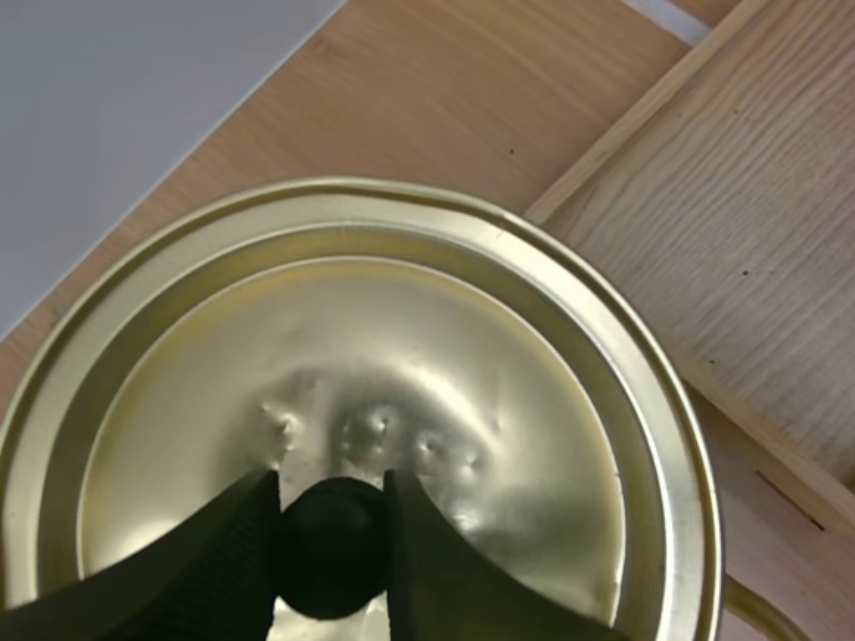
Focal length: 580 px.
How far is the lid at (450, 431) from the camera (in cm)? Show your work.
True size ~ 16.2 cm
Edge pixels: (27, 375), (707, 466)
Size in the image = sqrt((707 - 27)**2 + (466 - 375)**2) = 686 px
Distance = focal length * true size / size in the image = 580 * 16.2 / 686 = 13.7 cm
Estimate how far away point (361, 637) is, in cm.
13.7
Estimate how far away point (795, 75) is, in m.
0.233
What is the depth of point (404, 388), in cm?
14.4
